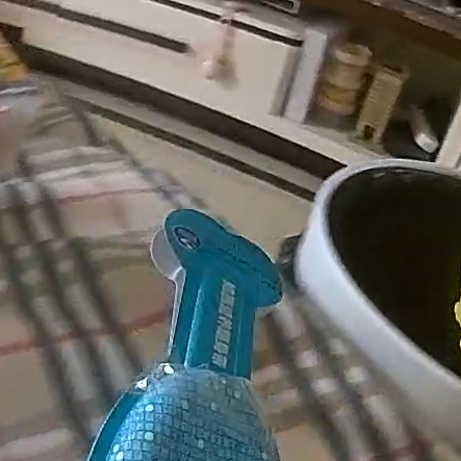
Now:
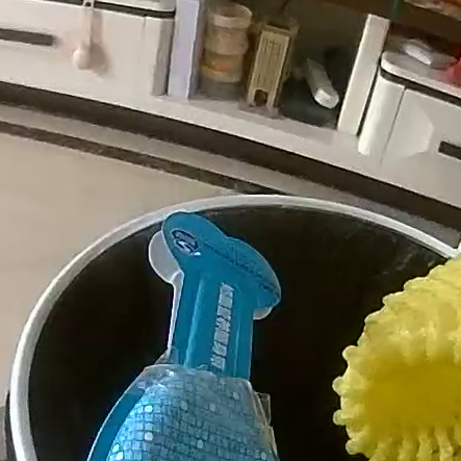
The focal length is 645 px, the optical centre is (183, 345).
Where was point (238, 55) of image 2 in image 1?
[353, 90]
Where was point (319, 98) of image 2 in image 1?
[420, 141]
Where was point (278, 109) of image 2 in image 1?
[382, 146]
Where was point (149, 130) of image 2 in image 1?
[262, 146]
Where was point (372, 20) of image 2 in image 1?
out of view
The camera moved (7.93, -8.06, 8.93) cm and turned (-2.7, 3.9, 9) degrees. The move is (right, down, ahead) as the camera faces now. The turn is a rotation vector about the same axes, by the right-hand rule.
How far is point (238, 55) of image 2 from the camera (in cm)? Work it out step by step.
Same point in image 1: (353, 90)
Lens distortion: too large to triangulate
Depth ≈ 120.5 cm
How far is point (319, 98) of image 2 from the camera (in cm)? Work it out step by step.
Same point in image 1: (420, 141)
Lens distortion: too large to triangulate
Depth ≈ 127.0 cm
